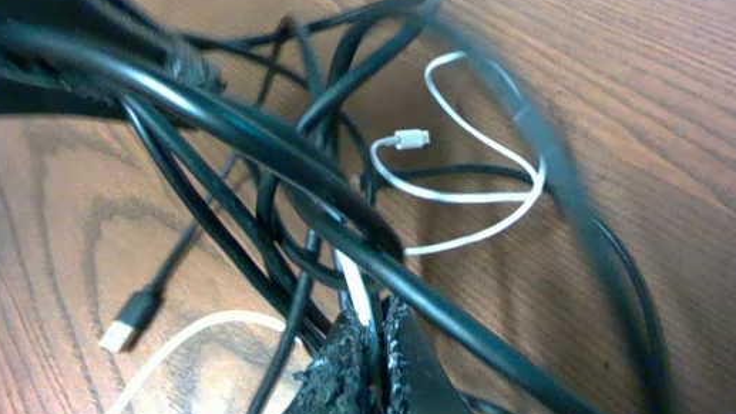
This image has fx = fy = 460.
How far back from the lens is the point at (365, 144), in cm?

That's 27cm.

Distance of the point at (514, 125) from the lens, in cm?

26cm from the camera.

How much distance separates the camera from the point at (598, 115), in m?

0.25m from the camera.

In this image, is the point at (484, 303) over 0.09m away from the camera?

yes

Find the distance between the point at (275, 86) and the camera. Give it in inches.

Somewhere near 12in.

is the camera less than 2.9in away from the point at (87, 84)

no

